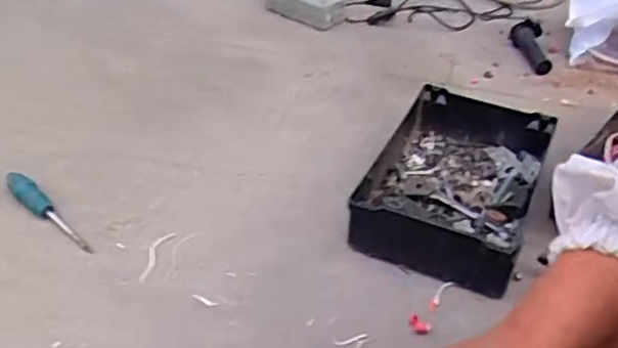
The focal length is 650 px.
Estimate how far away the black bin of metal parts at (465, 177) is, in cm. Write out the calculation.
Edge pixels: (473, 98), (421, 274)
Physical size across the view ≈ 25.6 cm
Apparent size = sqrt((473 - 421)^2 + (274 - 98)^2) = 184 px
Distance from the camera = focal length * physical size / apparent size = 650 * 25.6 / 184 = 90.4 cm
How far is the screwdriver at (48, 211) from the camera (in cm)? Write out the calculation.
Edge pixels: (9, 172), (90, 253)
Physical size across the view ≈ 15.4 cm
Apparent size = sqrt((90 - 9)^2 + (253 - 172)^2) = 115 px
Distance from the camera = focal length * physical size / apparent size = 650 * 15.4 / 115 = 87.0 cm
